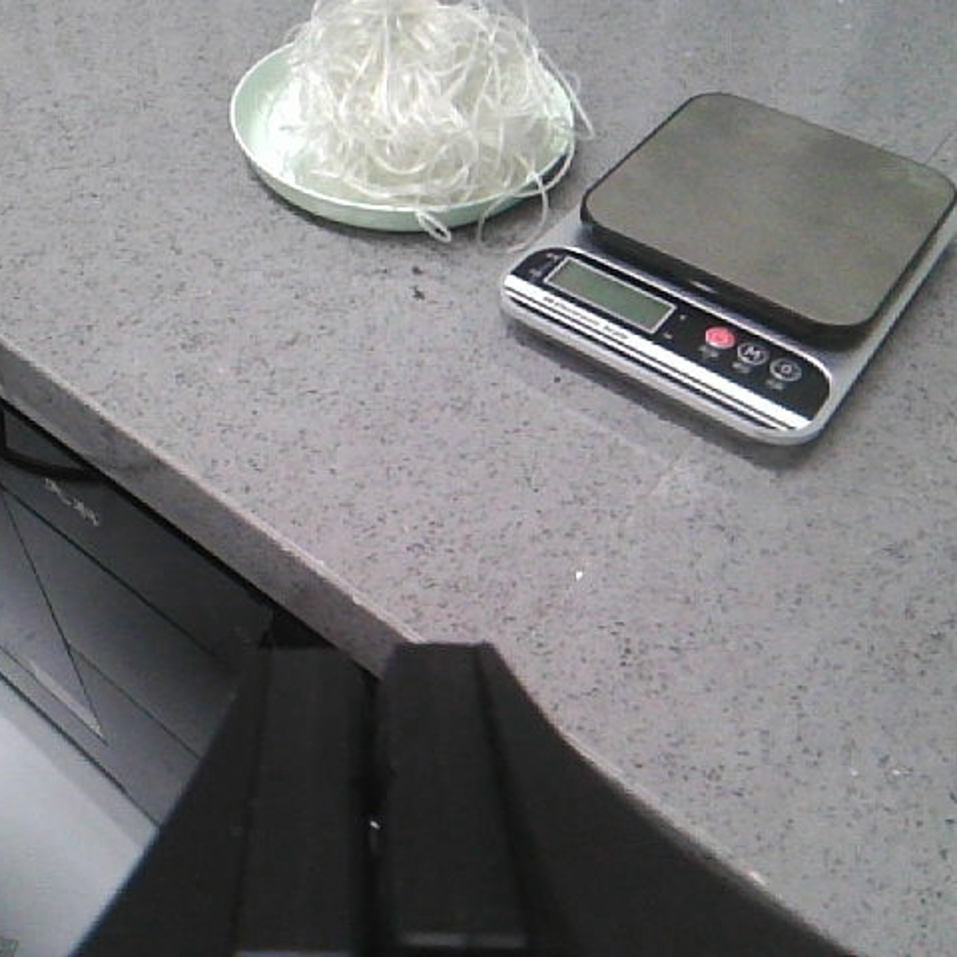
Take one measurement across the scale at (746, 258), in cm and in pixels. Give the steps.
Real size ≈ 14.2 cm
Edge pixels: (597, 181), (889, 328)
Size in pixels = √((889 − 597)² + (328 − 181)²) = 327 px
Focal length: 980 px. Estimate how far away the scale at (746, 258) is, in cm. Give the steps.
Distance from the camera = focal length × real size ÷ size in pixels = 980 × 14.2 ÷ 327 = 42.6 cm
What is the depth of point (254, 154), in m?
0.508
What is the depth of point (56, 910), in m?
1.061
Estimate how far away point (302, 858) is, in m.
0.077
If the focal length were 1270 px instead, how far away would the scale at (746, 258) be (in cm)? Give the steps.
Distance from the camera = focal length × real size ÷ size in pixels = 1270 × 14.2 ÷ 327 = 55.1 cm
